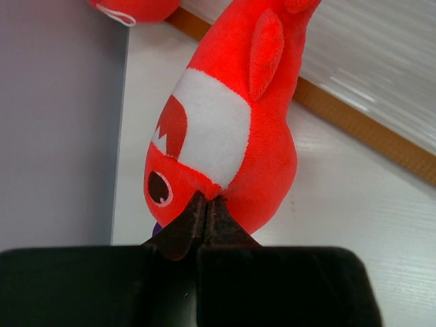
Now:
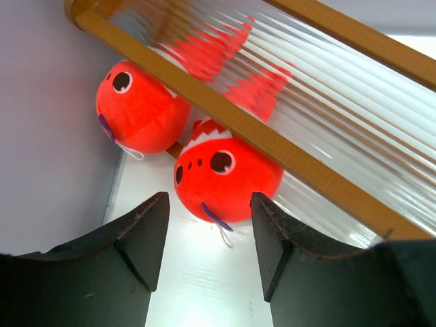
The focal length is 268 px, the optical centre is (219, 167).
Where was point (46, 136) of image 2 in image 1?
[5, 5]
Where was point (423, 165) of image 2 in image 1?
out of view
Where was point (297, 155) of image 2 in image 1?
moved
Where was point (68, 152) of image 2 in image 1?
[48, 35]
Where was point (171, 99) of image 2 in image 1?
out of view
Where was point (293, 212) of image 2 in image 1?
[350, 84]
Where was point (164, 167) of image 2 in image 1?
[173, 51]
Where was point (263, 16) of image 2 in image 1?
out of view
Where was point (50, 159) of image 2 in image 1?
[23, 41]
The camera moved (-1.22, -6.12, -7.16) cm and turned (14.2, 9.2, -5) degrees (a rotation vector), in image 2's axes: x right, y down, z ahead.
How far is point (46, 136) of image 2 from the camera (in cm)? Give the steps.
Same point in image 1: (5, 5)
Lens distortion: small
Without the rotation = (5, 5) rotated by (-14.2, -9.2, 5) degrees = (-28, 50)
Parallax in y = 50 - 136 = -86 px
Pixels from centre = 50 - 167 = -117 px
Depth = (focal length * move down - pixels from centre * move ahead) / parallax = (268 * (-6.12) - (-117) * (-7.16)) / (-86) = (-1640.16 - 837.72) / (-86) = -2477.88 / (-86) = 28.8 cm
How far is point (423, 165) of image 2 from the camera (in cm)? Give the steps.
Same point in image 1: out of view, so can't triangulate
Depth ≈ 32.6 cm
